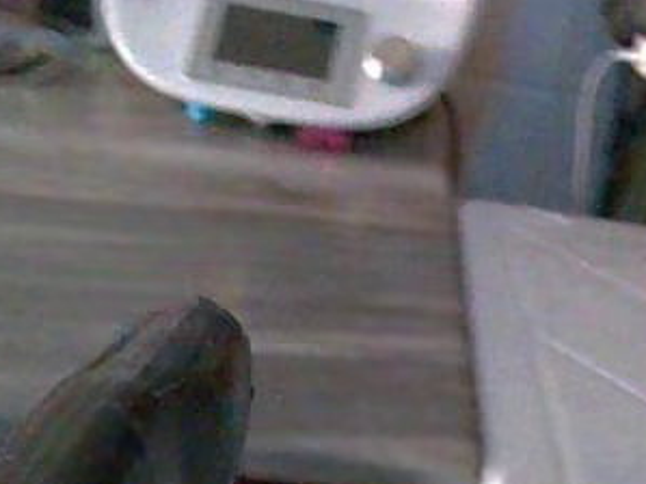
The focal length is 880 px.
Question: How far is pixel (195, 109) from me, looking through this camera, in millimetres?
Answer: 696

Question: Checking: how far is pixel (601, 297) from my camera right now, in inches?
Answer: 19.2

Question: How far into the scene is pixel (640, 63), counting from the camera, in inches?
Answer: 27.3

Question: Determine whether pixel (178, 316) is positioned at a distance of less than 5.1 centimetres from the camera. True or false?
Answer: False.

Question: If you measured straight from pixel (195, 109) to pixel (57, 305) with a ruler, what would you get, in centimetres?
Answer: 32.7

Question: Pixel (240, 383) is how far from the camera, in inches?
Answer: 3.8

